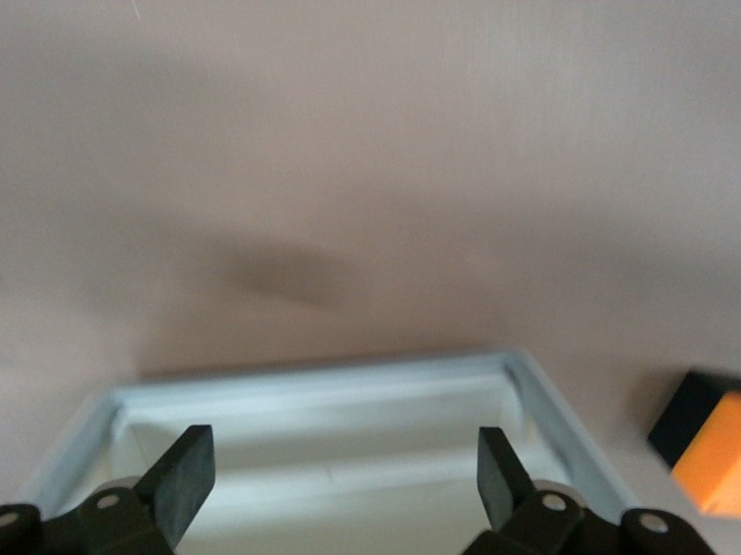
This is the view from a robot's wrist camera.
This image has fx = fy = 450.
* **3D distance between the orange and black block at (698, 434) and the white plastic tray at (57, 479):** 0.404 metres
